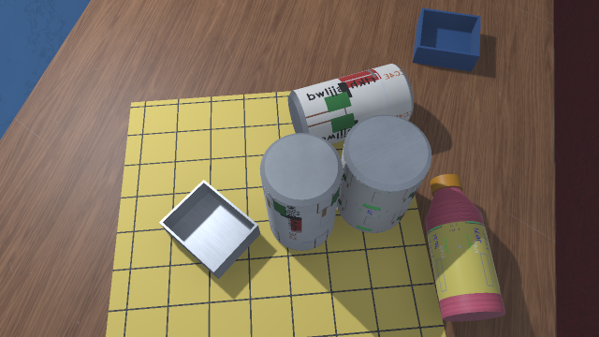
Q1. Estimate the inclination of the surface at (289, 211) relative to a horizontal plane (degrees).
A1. 90

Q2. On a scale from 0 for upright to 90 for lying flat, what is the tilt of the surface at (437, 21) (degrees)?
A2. 0

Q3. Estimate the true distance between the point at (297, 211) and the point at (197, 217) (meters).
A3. 0.15

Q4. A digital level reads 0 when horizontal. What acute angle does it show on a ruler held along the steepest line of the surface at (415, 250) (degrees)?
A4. 0

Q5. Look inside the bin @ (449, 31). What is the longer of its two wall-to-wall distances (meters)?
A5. 0.07

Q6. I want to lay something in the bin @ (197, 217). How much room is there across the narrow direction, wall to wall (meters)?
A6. 0.06

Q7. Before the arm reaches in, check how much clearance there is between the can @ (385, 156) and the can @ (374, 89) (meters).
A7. 0.03

